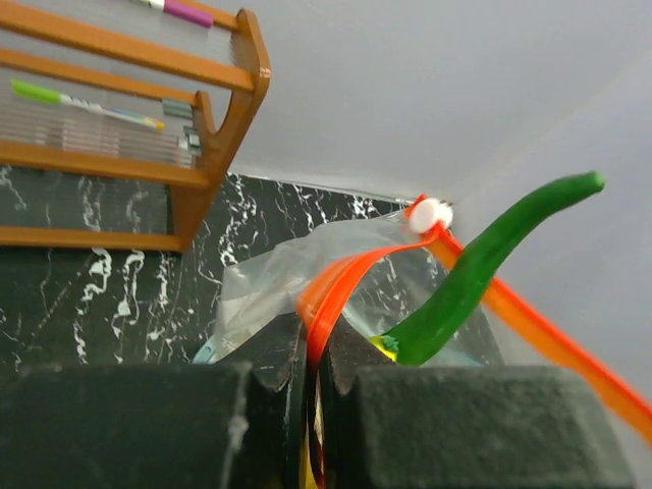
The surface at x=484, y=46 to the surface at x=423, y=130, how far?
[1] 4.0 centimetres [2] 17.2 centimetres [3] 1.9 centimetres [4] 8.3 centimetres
[2] 17.2 centimetres
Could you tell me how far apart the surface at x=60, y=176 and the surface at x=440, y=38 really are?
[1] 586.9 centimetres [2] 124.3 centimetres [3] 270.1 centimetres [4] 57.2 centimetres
[4] 57.2 centimetres
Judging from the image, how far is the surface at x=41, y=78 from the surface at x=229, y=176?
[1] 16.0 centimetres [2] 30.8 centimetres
[2] 30.8 centimetres
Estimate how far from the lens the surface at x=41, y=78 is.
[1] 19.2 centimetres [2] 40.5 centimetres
[2] 40.5 centimetres
